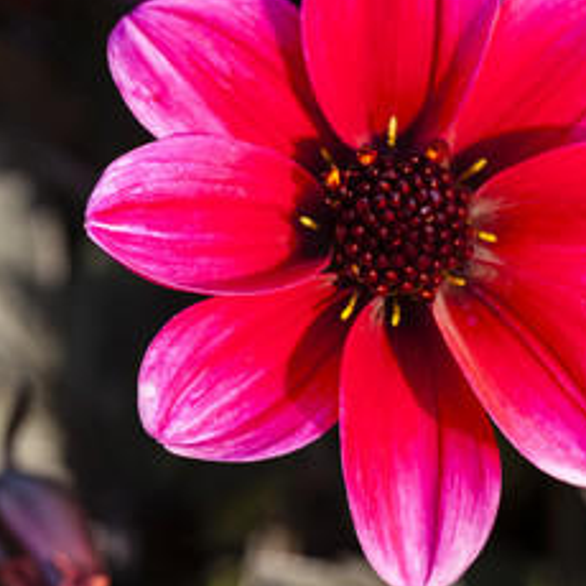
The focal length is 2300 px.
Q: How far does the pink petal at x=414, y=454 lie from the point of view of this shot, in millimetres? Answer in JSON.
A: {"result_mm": 282}
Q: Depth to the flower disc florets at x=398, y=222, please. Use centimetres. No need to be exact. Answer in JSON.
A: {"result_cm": 29}
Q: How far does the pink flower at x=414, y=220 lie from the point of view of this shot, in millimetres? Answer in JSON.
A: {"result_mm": 292}
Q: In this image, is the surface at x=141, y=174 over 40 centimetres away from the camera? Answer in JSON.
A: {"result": false}
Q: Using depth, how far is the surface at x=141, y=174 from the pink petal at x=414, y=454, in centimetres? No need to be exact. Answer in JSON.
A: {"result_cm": 5}
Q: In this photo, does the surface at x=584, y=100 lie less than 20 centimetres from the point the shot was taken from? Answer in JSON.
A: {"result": false}
